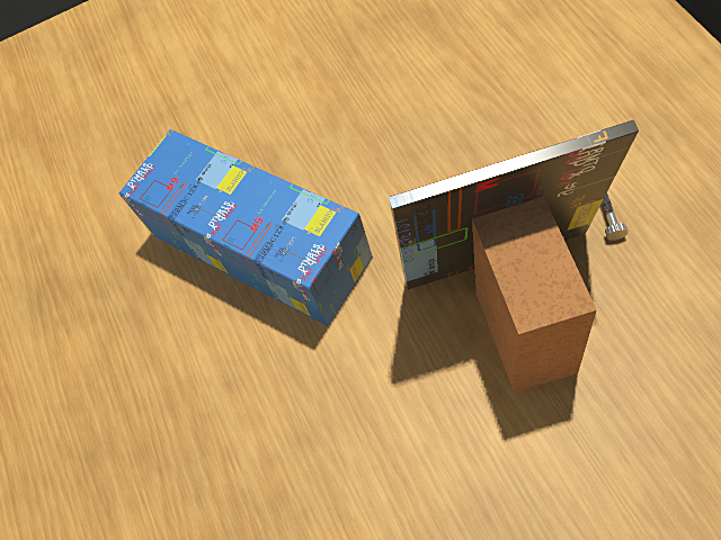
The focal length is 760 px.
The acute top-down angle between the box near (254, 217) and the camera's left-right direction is 31 deg.
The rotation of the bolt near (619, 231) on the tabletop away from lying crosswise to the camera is 82 deg.
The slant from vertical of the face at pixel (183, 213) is 90 deg.
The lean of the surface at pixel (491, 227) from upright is 90 deg.
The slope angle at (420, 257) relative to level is 80 deg.
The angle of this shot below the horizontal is 62 deg.
